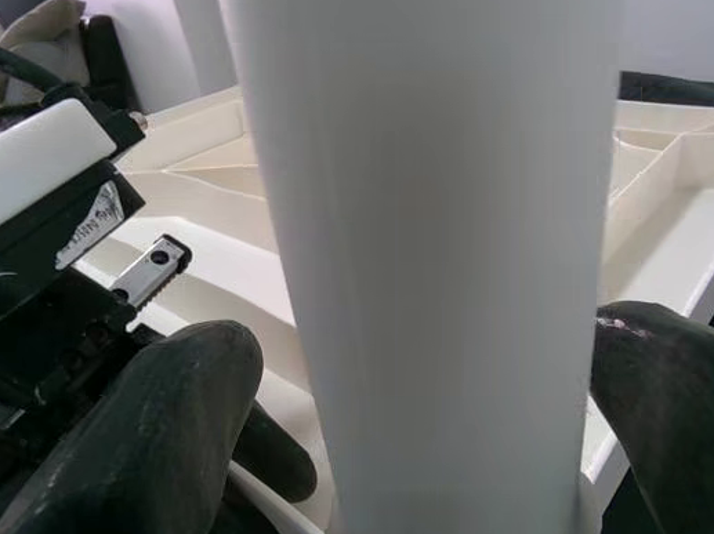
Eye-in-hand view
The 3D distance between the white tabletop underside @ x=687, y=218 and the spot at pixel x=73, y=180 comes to 34 cm.
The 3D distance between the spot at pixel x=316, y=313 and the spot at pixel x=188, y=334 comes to 3 cm.
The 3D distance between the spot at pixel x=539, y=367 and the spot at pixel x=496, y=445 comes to 1 cm.
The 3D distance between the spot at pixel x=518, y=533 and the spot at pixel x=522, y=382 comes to 2 cm.
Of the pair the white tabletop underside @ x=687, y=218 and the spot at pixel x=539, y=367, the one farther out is the white tabletop underside @ x=687, y=218.
